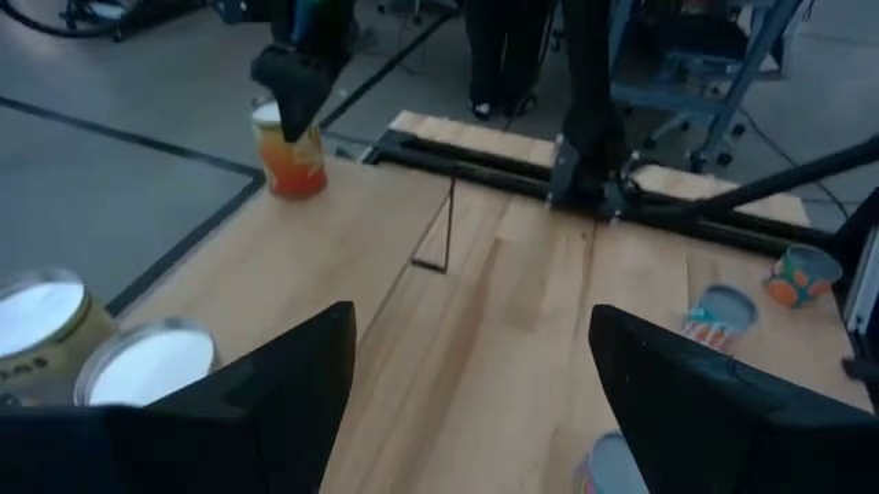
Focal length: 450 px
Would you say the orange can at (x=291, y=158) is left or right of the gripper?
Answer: Left
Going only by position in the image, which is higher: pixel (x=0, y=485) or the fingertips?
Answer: The fingertips
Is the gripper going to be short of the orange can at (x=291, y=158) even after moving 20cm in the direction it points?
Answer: Yes
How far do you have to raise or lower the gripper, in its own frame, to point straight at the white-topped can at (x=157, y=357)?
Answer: 8.4cm down
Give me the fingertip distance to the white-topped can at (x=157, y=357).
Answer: About 22.1cm
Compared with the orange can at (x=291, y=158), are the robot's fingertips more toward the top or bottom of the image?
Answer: Bottom
